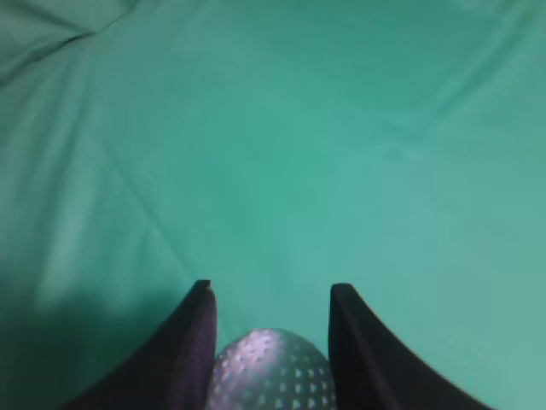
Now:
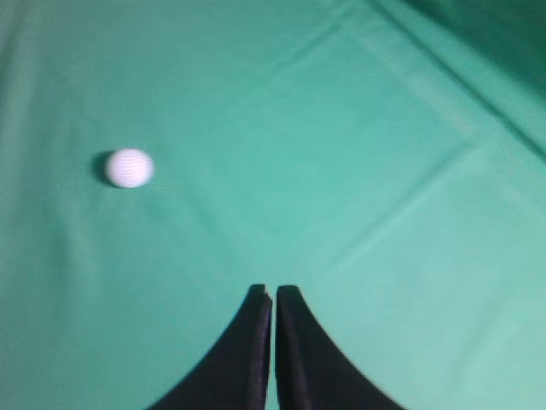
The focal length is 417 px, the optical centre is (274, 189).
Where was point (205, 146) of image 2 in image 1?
[328, 240]
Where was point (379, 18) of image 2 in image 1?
out of view
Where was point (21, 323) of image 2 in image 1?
out of view
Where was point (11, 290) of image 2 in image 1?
out of view
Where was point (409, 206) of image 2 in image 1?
out of view
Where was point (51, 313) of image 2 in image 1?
out of view
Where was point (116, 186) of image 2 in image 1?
hidden
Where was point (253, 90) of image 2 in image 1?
[394, 143]
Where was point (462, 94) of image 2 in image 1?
out of view
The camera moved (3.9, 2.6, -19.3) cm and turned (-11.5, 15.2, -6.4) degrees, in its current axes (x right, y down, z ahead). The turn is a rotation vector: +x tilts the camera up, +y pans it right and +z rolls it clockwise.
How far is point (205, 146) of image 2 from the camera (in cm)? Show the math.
In image 1: (328, 240)
Lens distortion: small
Without the rotation = (328, 240) rotated by (11.5, -15.2, 6.4) degrees = (215, 155)
Parallax in x = 215 - 205 = 10 px
Pixels from centre = 215 - 274 = -59 px
Depth = (focal length · move right - pixels from centre · move ahead) / parallax = (417 · 3.9 - (-59) · (-19.3)) / 10 = (1626.3 - 1138.7) / 10 = 487.6 / 10 = 48.8 cm
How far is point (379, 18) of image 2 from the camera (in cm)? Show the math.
In image 1: out of view, so can't triangulate
Depth ≈ 57.6 cm
